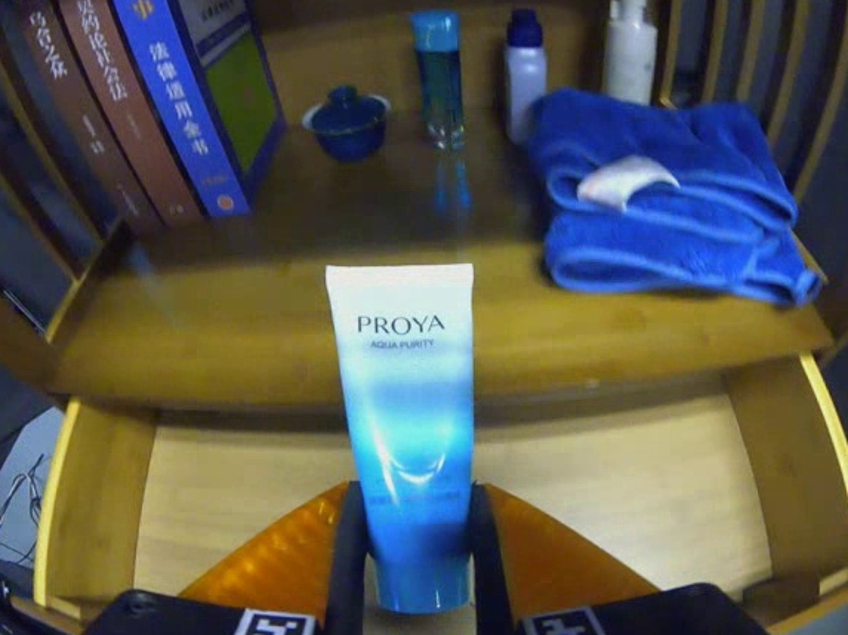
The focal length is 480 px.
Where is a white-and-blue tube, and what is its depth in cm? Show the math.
Pixel: (406, 409)
Edge pixels: (350, 440), (474, 438)
Size in the image = √((474 - 350)² + (440 - 438)²) = 124 px
True size ≈ 3.4 cm
Distance = focal length · true size / size in the image = 480 · 3.4 / 124 = 13.2 cm
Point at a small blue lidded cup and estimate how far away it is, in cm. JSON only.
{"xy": [348, 122], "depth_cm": 37.5}
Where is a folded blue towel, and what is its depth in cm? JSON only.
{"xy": [660, 194], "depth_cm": 24.2}
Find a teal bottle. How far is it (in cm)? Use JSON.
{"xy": [438, 76], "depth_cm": 34.8}
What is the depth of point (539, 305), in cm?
27.8
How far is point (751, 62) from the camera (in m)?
0.248
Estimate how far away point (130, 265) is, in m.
0.349
